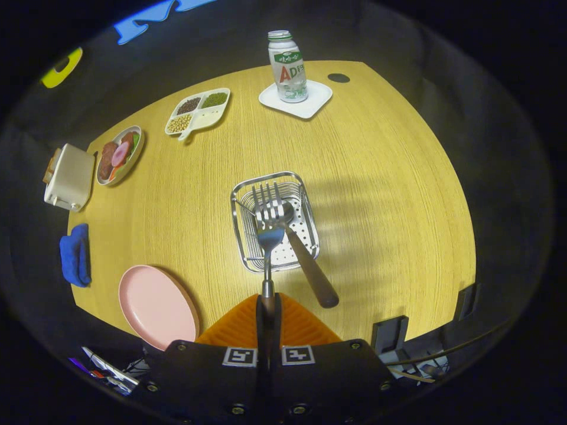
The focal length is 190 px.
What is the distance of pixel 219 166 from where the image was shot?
1.015 feet

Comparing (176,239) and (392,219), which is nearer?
(392,219)

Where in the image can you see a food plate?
[119, 154]

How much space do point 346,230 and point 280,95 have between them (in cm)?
31.7

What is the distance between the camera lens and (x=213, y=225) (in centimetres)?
28.2

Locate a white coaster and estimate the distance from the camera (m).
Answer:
[318, 97], 0.314 m

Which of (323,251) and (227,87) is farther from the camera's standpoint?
(227,87)

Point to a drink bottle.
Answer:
[287, 66]

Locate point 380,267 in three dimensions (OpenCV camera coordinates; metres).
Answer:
(0.136, 0.085, 0.229)

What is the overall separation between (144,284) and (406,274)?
0.44m

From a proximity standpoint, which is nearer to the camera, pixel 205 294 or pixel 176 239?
pixel 205 294

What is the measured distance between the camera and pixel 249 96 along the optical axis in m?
0.35

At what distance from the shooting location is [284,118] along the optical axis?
317mm

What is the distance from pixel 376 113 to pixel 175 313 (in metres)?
0.57

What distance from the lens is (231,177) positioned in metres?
0.30

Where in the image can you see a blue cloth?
(75,255)

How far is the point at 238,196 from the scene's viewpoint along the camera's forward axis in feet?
0.95

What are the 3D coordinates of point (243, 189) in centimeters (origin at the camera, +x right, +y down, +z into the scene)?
(-6.3, -4.1, 29.1)

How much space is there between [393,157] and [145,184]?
0.48 metres

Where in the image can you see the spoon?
[310, 266]

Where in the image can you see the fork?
(268, 228)

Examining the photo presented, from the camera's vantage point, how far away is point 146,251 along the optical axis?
28.7cm

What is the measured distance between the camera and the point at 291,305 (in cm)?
11.7
